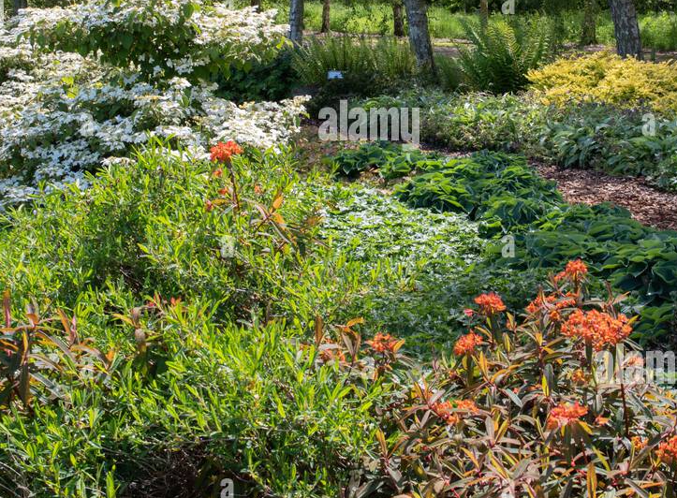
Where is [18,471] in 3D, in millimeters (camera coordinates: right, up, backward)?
(-812, -560, -2282)

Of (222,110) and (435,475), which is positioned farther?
(222,110)

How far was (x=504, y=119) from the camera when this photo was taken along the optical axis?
8249 millimetres

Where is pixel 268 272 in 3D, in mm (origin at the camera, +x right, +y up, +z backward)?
(-241, -79, -3001)

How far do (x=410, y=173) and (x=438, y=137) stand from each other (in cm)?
220

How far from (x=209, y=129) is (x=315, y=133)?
2.91 m

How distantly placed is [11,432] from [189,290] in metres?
0.87

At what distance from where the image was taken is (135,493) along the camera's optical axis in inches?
92.7

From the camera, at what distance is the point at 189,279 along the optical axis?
3.00 m

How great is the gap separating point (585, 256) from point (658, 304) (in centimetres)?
46

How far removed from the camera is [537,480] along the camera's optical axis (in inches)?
82.8

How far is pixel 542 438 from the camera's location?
226 centimetres

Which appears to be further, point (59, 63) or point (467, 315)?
point (59, 63)

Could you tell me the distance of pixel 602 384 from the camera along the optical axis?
8.03ft

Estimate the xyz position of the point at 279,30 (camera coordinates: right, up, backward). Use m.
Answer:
(-0.44, 1.63, -6.33)

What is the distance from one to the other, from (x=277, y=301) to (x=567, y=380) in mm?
972

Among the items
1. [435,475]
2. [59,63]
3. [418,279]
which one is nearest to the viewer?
[435,475]

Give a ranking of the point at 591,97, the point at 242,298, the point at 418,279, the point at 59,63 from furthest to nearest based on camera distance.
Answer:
the point at 591,97 → the point at 59,63 → the point at 418,279 → the point at 242,298

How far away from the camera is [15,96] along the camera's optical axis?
652 centimetres

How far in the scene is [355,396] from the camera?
7.57 feet

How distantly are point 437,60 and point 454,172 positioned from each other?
691cm

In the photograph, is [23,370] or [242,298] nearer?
[23,370]

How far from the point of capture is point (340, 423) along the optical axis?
7.08 ft
